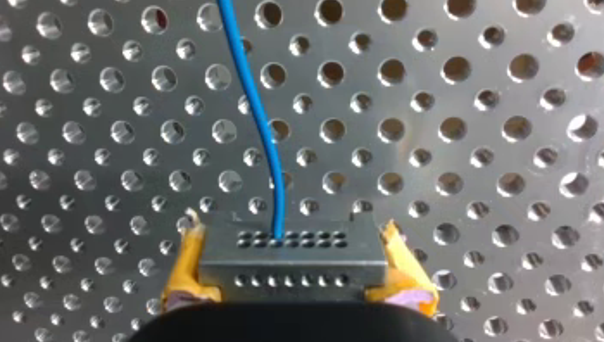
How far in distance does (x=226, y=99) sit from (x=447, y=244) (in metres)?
0.10

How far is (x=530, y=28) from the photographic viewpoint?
0.537 feet

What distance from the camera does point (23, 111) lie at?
0.20 metres

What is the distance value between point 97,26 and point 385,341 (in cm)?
15.6

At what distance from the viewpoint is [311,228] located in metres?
0.13

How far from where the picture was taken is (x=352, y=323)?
0.258 ft

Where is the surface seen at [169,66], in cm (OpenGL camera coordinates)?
(-4.7, 3.7, -18.4)

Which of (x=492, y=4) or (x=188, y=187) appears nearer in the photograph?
(x=492, y=4)

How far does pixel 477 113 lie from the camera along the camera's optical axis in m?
0.18

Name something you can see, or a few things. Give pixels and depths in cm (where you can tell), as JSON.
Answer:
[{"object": "perforated worktop", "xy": [475, 125], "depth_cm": 17.7}, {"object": "blue cable", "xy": [256, 99]}]

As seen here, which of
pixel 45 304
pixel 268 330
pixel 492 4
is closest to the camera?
pixel 268 330

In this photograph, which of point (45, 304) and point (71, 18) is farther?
point (45, 304)

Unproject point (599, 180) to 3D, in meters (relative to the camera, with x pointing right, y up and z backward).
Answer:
(0.100, -0.003, -0.179)

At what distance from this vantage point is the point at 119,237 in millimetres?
215

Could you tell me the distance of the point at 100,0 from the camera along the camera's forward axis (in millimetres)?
178

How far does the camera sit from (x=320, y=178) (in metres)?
0.19

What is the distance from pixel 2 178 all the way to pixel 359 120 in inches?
5.87

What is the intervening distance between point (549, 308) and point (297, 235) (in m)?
0.13
